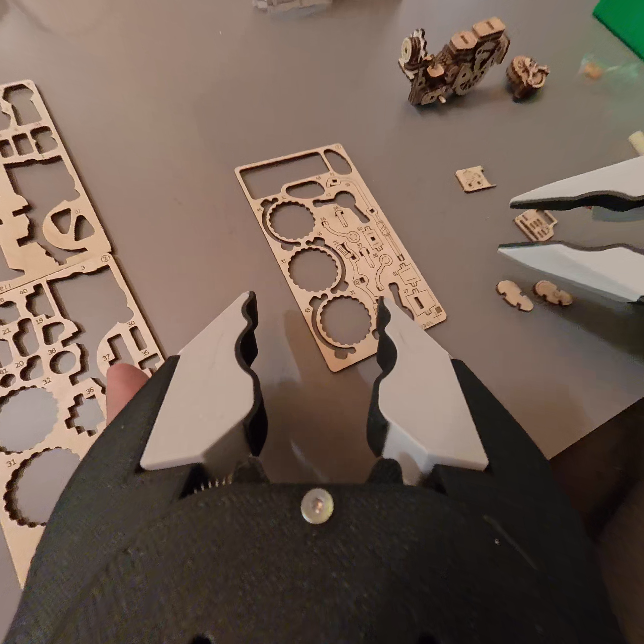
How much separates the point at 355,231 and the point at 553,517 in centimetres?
18.3

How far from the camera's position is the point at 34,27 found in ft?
0.73

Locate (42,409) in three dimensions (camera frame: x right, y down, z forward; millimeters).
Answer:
(-147, 46, 142)

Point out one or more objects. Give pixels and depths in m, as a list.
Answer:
- half-built wooden model [456,66]: 0.226 m
- small round sub-assembly [526,74]: 0.259 m
- small plywood parts sheet [348,223]: 0.202 m
- grey table [195,114]: 0.216 m

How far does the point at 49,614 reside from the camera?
0.04 metres

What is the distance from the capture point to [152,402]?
0.245 feet

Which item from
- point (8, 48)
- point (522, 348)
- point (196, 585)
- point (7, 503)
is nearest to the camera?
point (196, 585)

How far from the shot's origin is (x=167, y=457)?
6.2 centimetres

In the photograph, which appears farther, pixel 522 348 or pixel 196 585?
pixel 522 348

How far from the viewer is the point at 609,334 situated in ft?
0.66

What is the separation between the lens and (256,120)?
0.22m

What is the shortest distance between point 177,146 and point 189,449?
0.23m

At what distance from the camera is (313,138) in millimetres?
224

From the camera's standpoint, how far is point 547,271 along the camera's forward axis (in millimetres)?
149

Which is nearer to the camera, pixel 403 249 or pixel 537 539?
pixel 537 539

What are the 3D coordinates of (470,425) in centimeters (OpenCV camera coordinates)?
(3.8, 2.7, 6.9)

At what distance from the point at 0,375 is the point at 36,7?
1.042 feet

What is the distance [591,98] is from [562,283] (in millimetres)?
242
